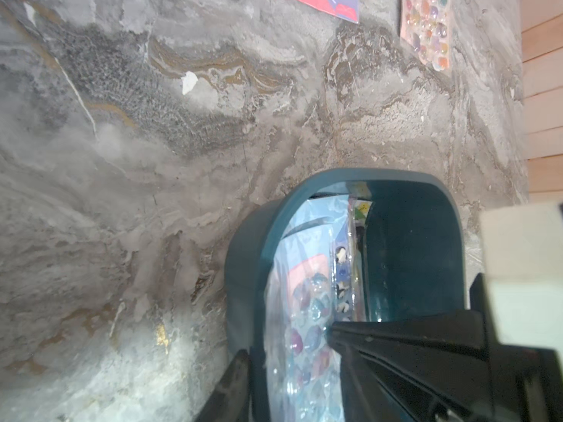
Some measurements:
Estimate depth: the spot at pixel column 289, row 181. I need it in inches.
6.9
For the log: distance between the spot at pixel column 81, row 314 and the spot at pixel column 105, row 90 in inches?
3.7
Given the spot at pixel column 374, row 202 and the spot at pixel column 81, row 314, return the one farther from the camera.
spot at pixel column 374, row 202
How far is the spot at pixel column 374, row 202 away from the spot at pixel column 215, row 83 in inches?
5.6
